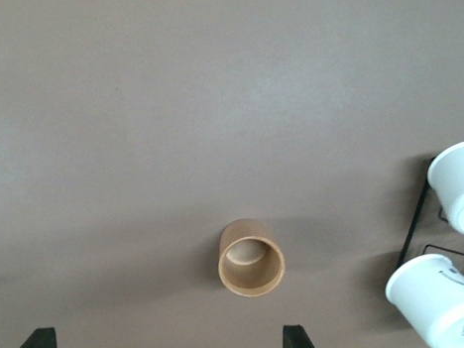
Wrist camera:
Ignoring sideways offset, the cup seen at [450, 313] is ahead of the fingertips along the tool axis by 10.0 in.
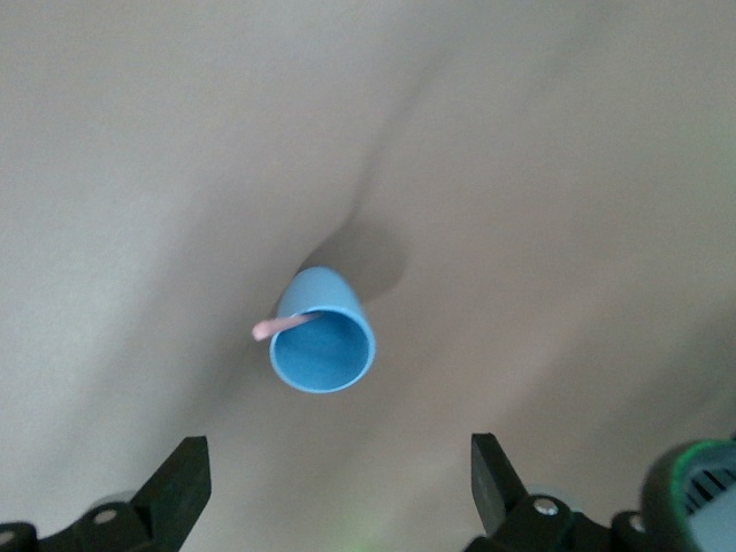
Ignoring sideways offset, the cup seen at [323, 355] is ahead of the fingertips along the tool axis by 8.7 in.
